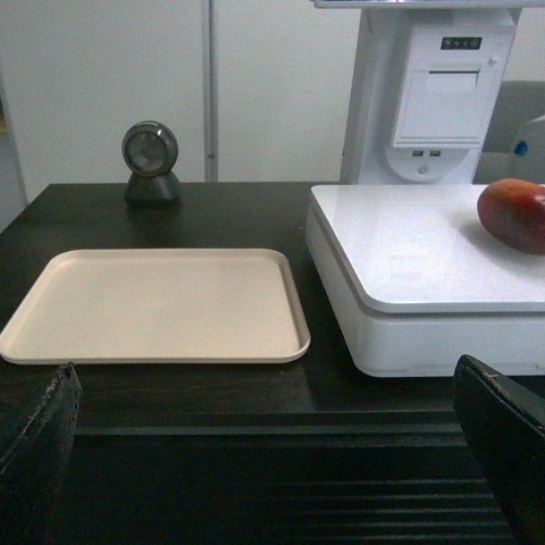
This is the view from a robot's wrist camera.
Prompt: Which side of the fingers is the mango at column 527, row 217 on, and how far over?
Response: Maybe 25.9 cm to the right.

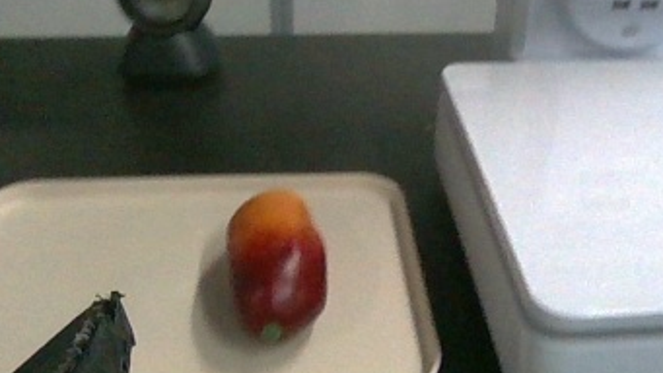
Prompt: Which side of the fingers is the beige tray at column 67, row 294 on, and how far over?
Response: Maybe 20.2 cm to the left.

